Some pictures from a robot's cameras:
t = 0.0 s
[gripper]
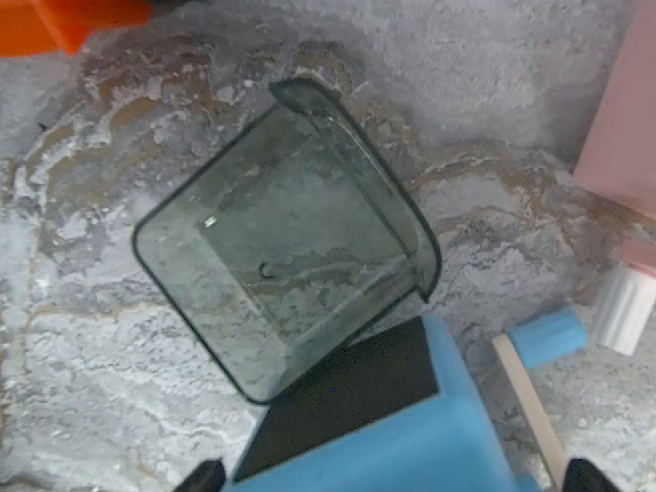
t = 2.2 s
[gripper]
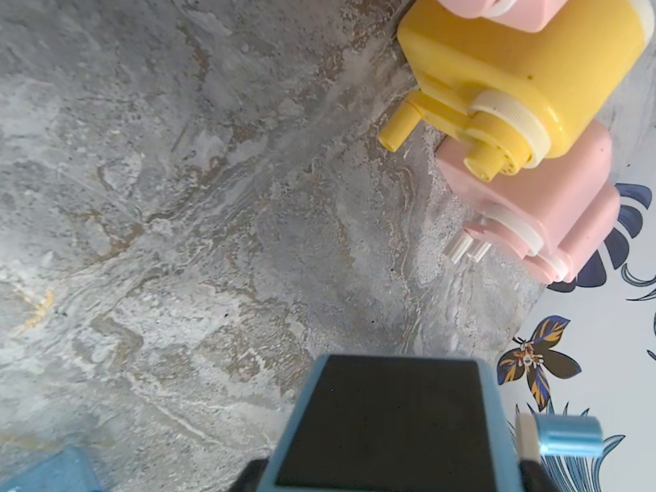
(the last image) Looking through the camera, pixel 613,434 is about 558 mm away.
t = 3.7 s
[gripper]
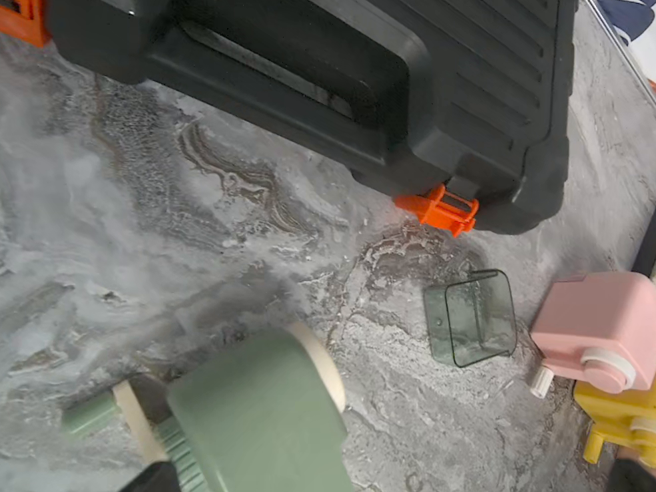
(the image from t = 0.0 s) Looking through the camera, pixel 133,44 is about 133 mm away.
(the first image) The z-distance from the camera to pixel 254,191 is 131 mm.
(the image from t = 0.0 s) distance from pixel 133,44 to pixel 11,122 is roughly 40 mm
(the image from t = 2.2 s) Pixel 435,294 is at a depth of 352 mm.
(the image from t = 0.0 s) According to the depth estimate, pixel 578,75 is 115 mm from the camera.
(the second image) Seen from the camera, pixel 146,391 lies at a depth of 209 mm.
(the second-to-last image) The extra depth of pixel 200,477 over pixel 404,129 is 75 mm.
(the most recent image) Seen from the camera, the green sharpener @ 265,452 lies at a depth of 189 mm.
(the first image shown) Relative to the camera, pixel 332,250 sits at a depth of 129 mm.
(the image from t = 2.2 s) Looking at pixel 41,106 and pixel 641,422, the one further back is pixel 641,422.
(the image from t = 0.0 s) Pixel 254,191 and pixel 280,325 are 37 mm apart.
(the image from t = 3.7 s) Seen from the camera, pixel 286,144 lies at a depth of 267 mm.
